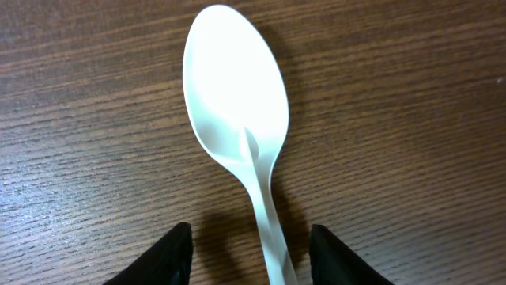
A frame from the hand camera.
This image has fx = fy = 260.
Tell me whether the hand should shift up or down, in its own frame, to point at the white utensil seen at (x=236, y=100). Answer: up
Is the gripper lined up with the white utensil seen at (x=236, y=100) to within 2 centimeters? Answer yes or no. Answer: no
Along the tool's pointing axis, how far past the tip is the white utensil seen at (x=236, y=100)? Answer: about 26 millimeters
